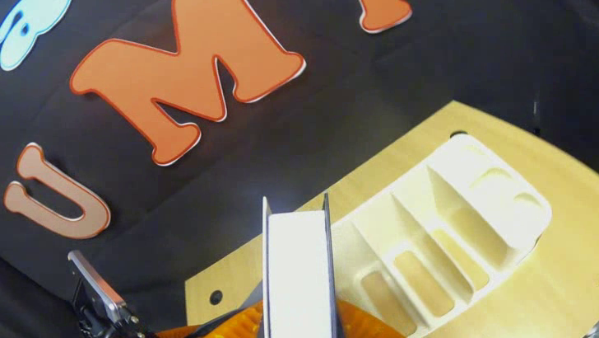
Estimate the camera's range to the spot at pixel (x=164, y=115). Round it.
around 0.43 m

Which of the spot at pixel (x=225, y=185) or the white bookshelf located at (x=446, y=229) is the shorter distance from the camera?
the white bookshelf located at (x=446, y=229)

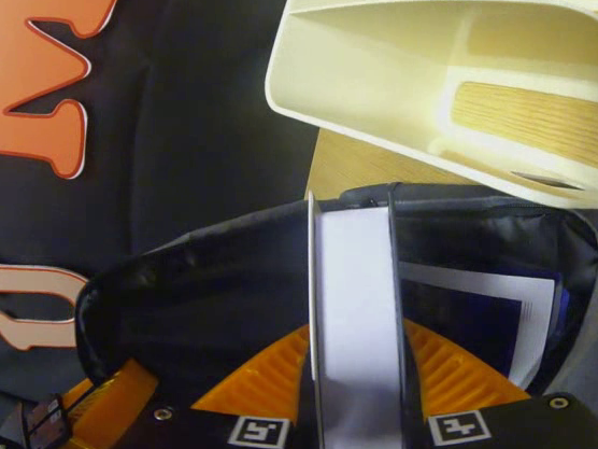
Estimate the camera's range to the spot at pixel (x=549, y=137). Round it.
around 0.19 m

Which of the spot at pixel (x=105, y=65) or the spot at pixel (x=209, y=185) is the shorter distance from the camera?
the spot at pixel (x=105, y=65)

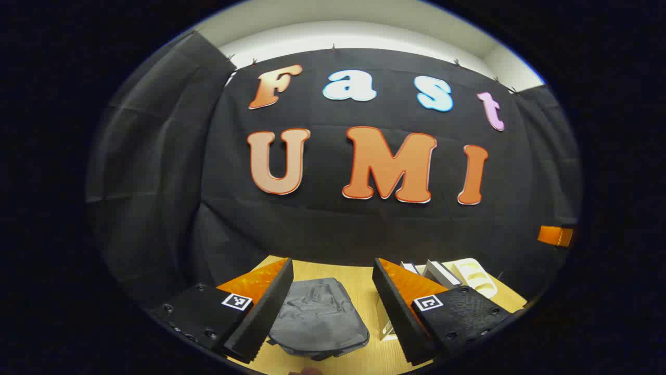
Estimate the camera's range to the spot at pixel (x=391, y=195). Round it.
around 0.65 m

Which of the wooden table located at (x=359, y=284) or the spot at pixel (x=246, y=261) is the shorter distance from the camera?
the wooden table located at (x=359, y=284)

